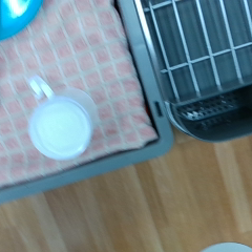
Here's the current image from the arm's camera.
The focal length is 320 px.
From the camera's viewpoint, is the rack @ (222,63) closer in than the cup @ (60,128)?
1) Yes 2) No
2
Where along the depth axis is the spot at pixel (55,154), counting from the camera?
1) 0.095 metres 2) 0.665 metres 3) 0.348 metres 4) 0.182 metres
3
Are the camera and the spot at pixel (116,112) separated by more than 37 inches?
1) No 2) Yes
1
